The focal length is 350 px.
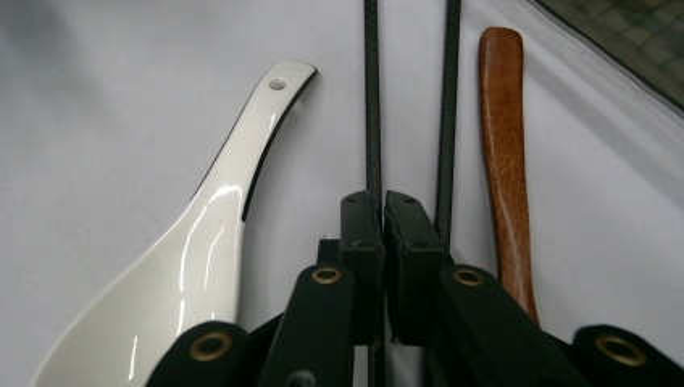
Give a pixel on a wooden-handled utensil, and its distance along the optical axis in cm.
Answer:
(504,162), 11.3 cm

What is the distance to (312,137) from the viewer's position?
12.8 cm

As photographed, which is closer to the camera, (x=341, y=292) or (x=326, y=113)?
(x=341, y=292)

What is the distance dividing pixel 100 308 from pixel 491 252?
114 mm

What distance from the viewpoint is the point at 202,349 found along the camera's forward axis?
0.054 meters

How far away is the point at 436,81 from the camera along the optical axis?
5.33 inches

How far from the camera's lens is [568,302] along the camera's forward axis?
10.4cm

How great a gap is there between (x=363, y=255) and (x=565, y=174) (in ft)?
0.291

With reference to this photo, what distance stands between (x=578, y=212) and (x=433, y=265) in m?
0.075

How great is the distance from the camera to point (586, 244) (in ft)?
0.362

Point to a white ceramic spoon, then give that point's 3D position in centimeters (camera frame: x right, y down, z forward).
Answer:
(186, 266), at (-4.4, 2.1, 10.0)

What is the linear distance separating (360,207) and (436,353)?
3.7cm

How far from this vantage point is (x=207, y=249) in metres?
0.101

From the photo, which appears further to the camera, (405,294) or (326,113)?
(326,113)

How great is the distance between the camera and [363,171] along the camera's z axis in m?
0.122

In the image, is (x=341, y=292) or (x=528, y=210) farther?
(x=528, y=210)

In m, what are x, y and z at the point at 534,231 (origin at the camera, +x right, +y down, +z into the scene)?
(0.062, 0.012, 0.112)

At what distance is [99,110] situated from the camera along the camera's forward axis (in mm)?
136

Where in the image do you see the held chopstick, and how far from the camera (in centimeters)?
(371,97), 13.3 centimeters

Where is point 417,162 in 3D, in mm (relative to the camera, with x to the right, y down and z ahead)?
(26, -11, 123)
